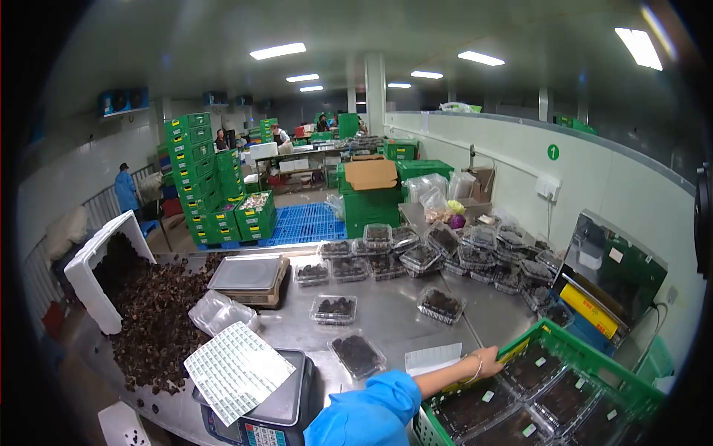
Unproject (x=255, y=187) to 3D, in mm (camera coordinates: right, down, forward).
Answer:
(-2772, -845, 5230)

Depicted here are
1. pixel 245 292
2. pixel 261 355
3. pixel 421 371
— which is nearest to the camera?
pixel 261 355

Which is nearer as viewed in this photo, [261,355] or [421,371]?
[261,355]

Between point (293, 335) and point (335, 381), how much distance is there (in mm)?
257

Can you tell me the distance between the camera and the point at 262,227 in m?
2.757

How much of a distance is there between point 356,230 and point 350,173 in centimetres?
69.2

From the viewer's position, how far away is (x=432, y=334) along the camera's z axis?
0.745 m

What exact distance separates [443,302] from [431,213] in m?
0.800

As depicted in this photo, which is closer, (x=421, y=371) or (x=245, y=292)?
(x=421, y=371)

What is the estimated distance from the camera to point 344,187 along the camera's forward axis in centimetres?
243.4

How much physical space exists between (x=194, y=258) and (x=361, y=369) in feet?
4.150

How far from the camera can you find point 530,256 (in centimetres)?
102.9

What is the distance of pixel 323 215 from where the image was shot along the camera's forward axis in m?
3.501

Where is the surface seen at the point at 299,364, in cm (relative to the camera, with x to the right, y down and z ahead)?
(-18.0, 39.4, 51.4)

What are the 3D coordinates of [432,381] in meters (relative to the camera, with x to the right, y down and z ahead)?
(0.115, 0.273, 0.303)

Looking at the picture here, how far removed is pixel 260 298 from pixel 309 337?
0.887 feet

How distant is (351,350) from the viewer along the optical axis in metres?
0.653

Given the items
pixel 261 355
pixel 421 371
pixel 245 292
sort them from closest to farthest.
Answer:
pixel 261 355 < pixel 421 371 < pixel 245 292

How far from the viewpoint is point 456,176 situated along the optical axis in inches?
74.87

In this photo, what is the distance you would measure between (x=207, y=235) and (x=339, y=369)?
2.877 metres

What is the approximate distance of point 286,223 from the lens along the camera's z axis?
3.257 meters

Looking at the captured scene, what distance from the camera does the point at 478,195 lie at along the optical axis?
1.810 metres
